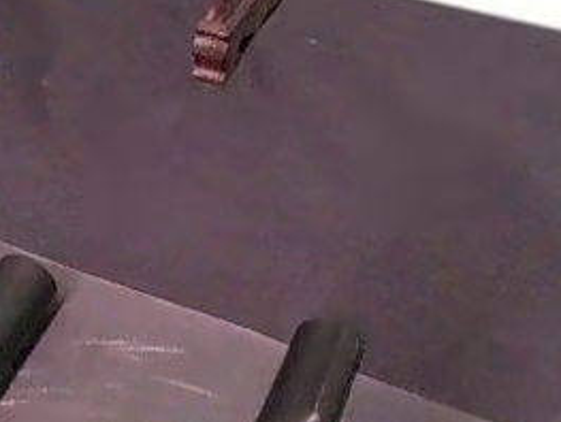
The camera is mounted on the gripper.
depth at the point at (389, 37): 14 in.
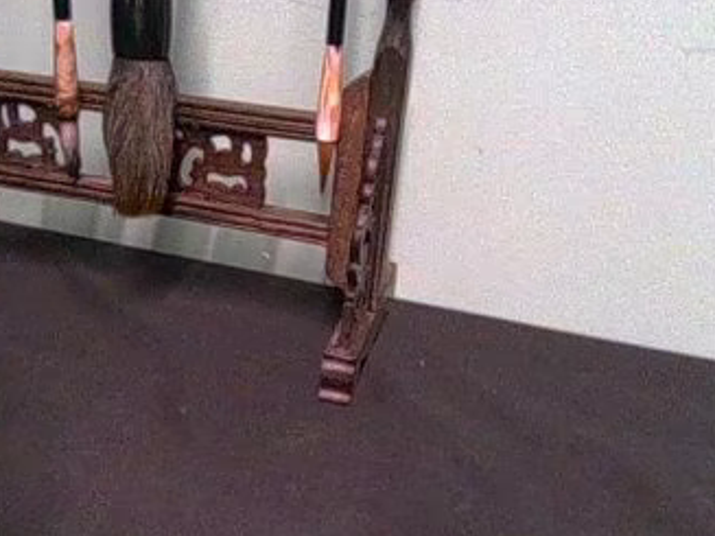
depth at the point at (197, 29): 16 in.
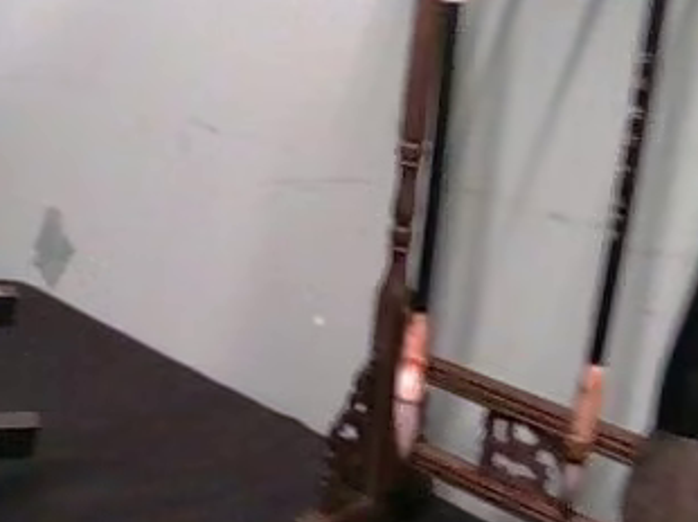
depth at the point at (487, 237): 18 in.
